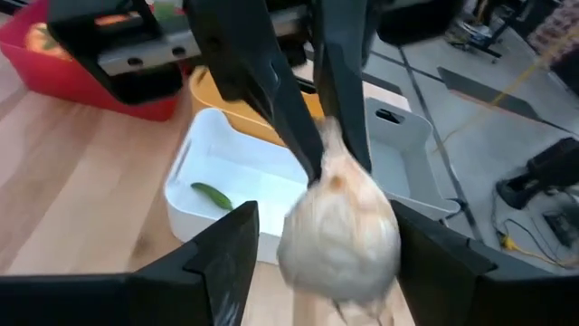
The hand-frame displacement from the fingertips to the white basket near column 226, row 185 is 4 inches left, 4 inches down and 10 inches forward.
